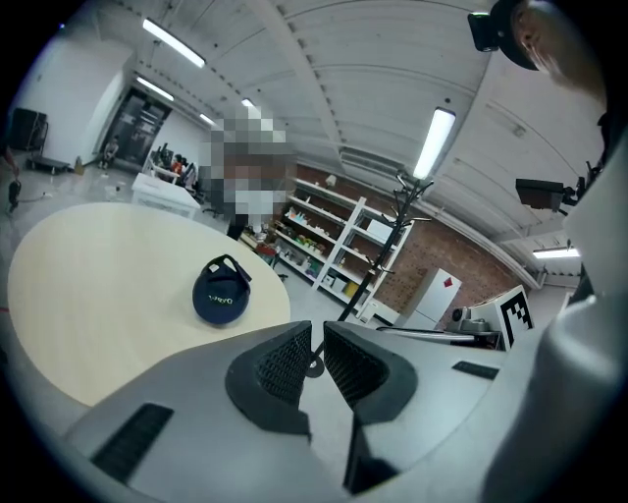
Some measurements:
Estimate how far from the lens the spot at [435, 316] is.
6.8 ft.
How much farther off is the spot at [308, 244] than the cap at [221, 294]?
9.5 ft.
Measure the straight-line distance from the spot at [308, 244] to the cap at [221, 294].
9.5 ft.
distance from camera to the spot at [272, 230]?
10.9 ft.
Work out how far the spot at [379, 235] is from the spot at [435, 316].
5.9 ft.
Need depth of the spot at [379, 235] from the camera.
8.3 ft.
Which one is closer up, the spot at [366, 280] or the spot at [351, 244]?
The spot at [366, 280].
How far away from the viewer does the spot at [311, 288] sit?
9.4 ft.
